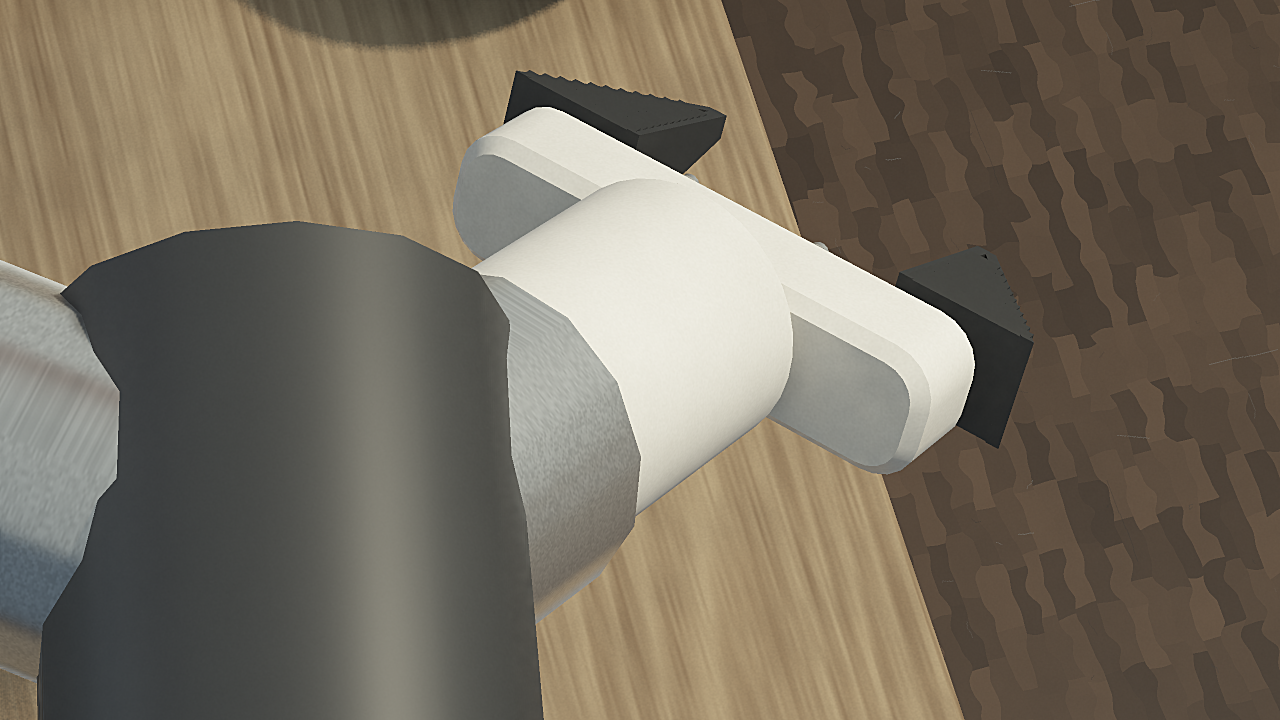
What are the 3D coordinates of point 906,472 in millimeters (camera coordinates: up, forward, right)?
(-52, 1795, 124)

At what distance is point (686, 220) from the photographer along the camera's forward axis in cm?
80.1

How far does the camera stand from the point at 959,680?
1.745m

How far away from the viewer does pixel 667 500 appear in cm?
112.1

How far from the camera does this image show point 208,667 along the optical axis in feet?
2.178

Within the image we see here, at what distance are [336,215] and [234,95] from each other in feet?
0.179

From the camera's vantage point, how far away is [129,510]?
0.685 metres

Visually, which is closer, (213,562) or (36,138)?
(213,562)

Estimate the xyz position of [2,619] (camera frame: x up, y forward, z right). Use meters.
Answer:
(-0.047, 0.700, -0.115)

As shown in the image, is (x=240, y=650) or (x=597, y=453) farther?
(x=597, y=453)

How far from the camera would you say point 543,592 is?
0.738 metres

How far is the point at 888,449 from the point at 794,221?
0.357 metres

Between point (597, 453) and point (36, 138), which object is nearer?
point (597, 453)

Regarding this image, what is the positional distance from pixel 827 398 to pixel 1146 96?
1100 mm

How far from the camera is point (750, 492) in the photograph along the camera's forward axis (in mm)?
1121

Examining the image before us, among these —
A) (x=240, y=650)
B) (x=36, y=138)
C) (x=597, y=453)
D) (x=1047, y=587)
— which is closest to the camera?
(x=240, y=650)

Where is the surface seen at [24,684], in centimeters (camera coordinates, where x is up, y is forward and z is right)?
(-9.2, 109.8, -17.5)

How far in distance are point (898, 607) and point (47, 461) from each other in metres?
0.452

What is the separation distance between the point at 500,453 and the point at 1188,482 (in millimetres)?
1110

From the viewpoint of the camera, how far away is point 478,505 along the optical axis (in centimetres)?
70.0

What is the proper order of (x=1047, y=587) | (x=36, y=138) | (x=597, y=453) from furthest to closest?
(x=1047, y=587), (x=36, y=138), (x=597, y=453)

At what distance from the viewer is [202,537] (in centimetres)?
67.6

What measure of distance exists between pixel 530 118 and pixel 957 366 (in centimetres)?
11.2
